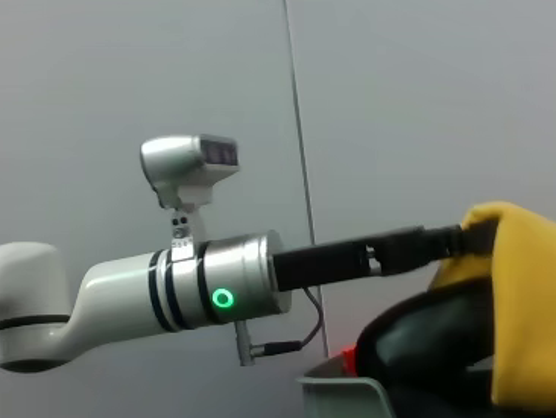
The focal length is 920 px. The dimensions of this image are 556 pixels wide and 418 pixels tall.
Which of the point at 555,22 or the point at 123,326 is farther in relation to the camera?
the point at 555,22

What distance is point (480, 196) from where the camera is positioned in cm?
83.6

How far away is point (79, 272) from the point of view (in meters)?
0.787

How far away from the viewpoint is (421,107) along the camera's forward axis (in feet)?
2.727

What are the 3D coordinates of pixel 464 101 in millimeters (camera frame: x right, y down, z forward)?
(169, -98, 838)

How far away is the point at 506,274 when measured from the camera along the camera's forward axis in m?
0.559

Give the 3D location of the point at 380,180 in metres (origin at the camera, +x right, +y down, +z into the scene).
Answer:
(0.092, -0.026, 0.823)

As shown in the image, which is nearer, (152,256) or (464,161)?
(152,256)

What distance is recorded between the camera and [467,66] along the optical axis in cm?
83.9

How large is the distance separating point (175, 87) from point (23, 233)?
17.9 cm

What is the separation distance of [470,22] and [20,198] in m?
0.427

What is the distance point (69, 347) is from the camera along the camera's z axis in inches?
24.59

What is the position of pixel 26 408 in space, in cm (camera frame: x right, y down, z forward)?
(-21.1, 16.7, 77.2)

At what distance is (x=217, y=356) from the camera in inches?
31.33

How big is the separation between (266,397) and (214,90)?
0.272 m

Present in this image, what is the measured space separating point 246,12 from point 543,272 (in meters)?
0.383

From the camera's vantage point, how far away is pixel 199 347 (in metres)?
0.795

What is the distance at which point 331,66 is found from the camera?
82.1 cm

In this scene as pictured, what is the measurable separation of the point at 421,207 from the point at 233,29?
0.752 feet

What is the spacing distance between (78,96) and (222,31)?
5.37 inches

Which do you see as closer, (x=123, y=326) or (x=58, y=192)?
(x=123, y=326)
